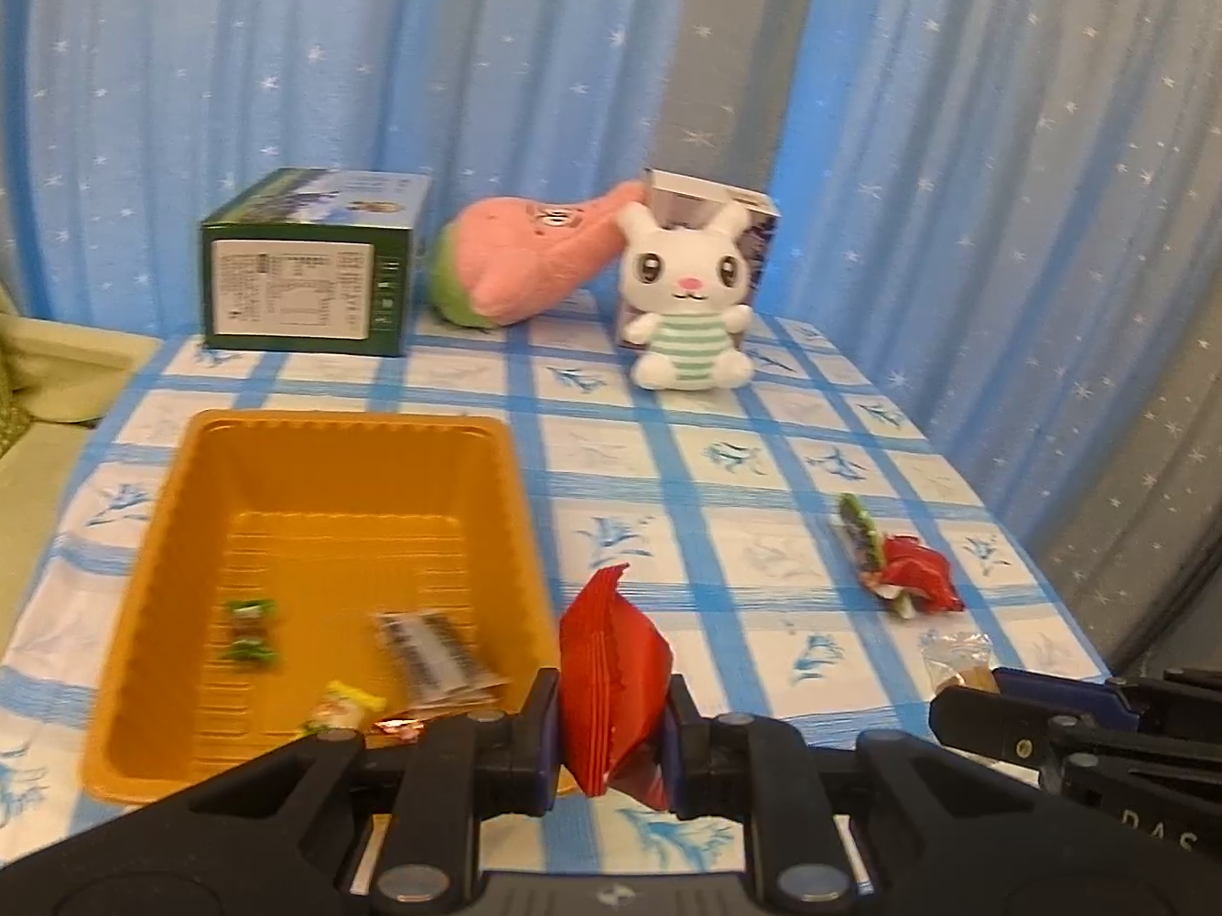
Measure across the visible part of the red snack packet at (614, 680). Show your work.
Actual size ≈ 2.1 cm
Edge pixels: (559, 680), (667, 680)
Apparent size = 667 - 559 = 108 px
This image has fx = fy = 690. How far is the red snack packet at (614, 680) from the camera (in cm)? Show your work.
Distance = focal length × actual size / apparent size = 690 × 2.1 / 108 = 13.4 cm
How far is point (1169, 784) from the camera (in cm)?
10.4
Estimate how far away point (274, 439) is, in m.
0.40
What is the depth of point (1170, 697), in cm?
15.6
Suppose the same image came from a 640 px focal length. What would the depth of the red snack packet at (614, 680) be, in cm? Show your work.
Distance = focal length × actual size / apparent size = 640 × 2.1 / 108 = 12.4 cm
